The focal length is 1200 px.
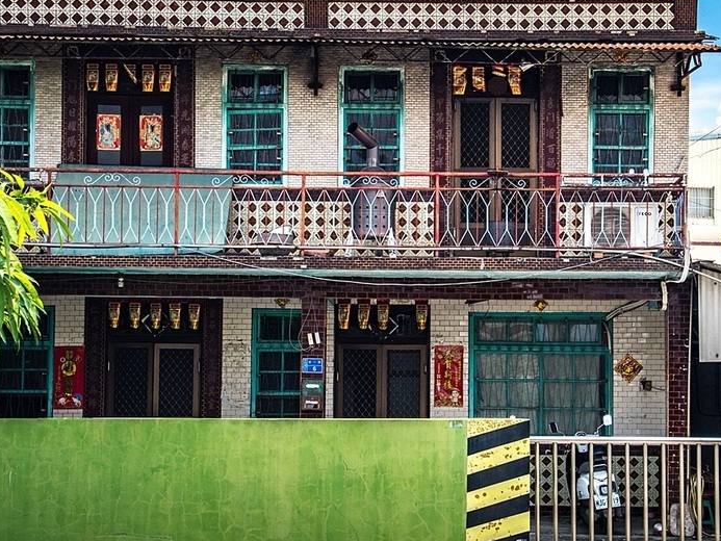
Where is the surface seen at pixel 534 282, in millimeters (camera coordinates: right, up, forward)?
(2220, -153, 15232)

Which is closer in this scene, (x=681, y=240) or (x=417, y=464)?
(x=417, y=464)

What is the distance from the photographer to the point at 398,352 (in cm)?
1642

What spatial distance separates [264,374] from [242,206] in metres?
2.45

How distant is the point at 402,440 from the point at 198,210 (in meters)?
7.02

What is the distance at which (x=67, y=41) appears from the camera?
16.0 metres

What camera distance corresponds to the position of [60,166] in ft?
53.7

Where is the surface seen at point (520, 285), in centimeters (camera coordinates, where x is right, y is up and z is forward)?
(205, -19, 1524)

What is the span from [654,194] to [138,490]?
839cm

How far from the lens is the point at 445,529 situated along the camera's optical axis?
351 inches

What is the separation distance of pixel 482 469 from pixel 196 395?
325 inches

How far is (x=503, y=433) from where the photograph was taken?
29.4 feet

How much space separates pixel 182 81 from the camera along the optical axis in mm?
16569

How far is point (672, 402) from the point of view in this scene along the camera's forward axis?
48.5 feet

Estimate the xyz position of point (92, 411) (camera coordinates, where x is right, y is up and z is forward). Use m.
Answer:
(-3.56, -1.88, 16.42)

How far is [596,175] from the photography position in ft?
49.6

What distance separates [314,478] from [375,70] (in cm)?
851

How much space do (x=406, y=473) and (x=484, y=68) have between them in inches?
332

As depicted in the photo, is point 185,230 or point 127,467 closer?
point 127,467

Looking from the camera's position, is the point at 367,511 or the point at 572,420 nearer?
the point at 367,511

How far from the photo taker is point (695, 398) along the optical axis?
19465 millimetres
